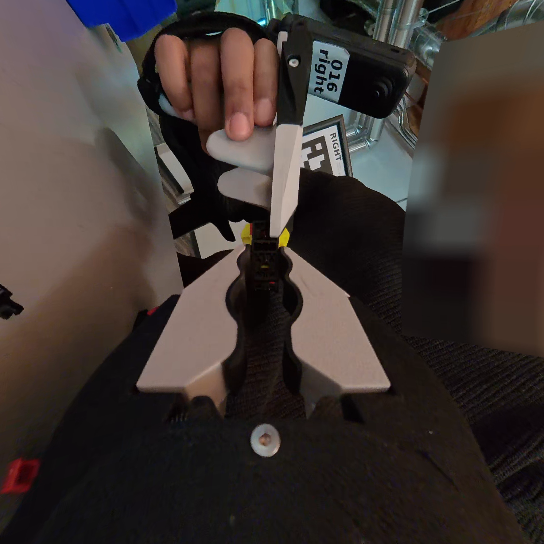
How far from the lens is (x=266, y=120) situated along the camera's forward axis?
155 mm

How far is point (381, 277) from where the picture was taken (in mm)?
293

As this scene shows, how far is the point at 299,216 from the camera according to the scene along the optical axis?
384mm

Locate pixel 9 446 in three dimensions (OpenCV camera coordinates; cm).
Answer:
(-8.2, 5.4, 7.6)

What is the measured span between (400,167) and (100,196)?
3.393 meters

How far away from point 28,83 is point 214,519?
230mm

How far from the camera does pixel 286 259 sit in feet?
0.397

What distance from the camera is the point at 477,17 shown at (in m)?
2.240

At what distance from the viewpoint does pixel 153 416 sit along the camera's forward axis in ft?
0.188

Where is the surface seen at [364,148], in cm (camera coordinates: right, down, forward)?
(113.4, -151.5, 303.0)

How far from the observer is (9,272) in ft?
0.313

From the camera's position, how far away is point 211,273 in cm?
10.7

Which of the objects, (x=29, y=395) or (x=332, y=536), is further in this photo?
(x=29, y=395)

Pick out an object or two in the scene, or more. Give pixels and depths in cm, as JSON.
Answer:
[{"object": "black-and-white marker card", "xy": [325, 149], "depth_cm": 86.4}, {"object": "white printed label", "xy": [328, 71], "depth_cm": 20.0}]

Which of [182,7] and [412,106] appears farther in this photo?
[182,7]

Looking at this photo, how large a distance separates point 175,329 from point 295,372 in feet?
0.133

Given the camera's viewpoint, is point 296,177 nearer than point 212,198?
Yes

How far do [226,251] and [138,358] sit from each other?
288mm
